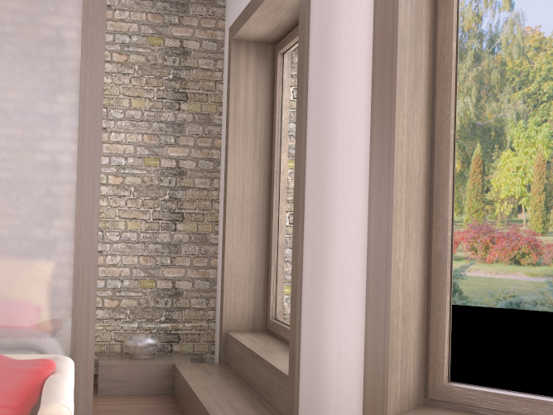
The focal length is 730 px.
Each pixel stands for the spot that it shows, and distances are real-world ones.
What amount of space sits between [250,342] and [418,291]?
2030mm

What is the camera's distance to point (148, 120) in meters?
6.00

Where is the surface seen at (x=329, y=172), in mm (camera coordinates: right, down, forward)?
(249, -165, 3510)

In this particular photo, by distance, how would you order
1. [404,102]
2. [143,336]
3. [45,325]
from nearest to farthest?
[45,325] → [404,102] → [143,336]

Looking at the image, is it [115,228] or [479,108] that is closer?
[479,108]

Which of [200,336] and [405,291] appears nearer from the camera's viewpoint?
[405,291]

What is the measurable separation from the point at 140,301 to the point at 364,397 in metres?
3.10

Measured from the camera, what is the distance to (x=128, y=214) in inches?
234

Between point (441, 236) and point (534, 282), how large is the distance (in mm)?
455

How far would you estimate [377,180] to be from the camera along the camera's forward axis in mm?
3241

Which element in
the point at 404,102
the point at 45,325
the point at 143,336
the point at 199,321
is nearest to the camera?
the point at 45,325

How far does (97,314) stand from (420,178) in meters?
3.36

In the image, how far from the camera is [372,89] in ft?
10.8

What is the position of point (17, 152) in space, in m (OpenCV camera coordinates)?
(-1.09, -0.23, 3.04)

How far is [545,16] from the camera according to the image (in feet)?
10.7

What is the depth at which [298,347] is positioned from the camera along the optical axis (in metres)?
3.84

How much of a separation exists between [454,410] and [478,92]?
1.45m

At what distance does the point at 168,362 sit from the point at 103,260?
39.2 inches

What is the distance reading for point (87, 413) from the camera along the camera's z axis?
10.1 feet

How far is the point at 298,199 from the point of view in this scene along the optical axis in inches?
153

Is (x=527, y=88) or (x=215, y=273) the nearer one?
(x=527, y=88)

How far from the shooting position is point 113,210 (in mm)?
5903

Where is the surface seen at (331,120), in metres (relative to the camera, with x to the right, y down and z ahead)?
(0.26, -0.41, 3.51)
